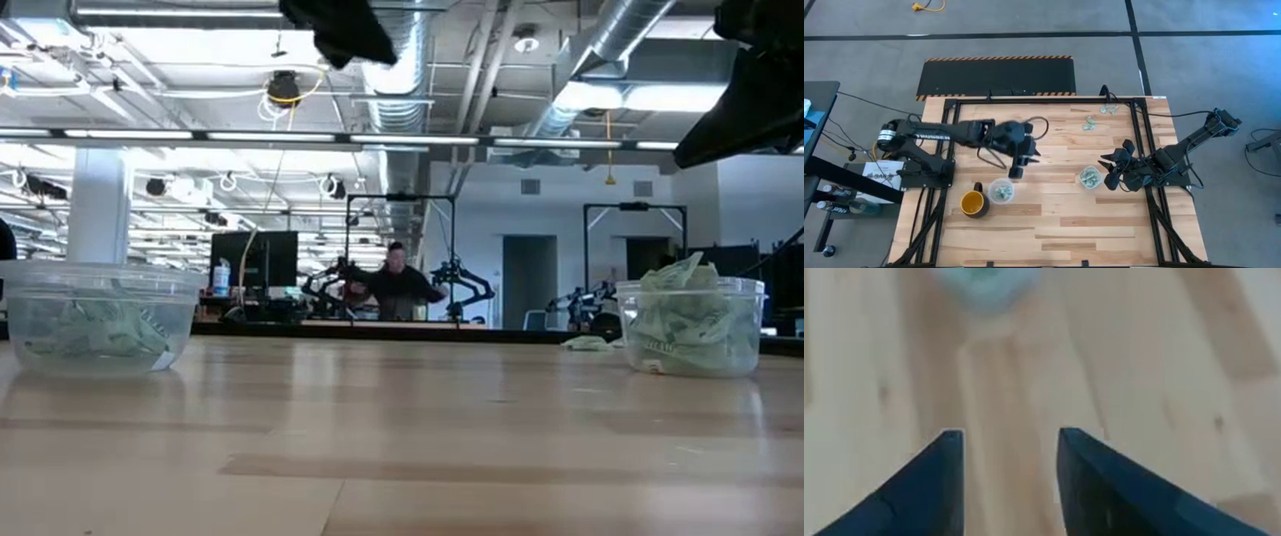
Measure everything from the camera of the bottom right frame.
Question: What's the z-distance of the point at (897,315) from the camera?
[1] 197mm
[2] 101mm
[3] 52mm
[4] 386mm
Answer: 4

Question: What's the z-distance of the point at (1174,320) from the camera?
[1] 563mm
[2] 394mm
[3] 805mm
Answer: 2

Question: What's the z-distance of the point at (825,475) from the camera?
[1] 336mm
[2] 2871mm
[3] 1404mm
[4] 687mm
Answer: 1

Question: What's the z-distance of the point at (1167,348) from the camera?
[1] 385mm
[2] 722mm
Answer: 1

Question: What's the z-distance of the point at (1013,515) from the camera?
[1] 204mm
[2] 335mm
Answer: 2

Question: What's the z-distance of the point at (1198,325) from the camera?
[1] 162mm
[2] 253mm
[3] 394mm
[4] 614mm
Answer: 3

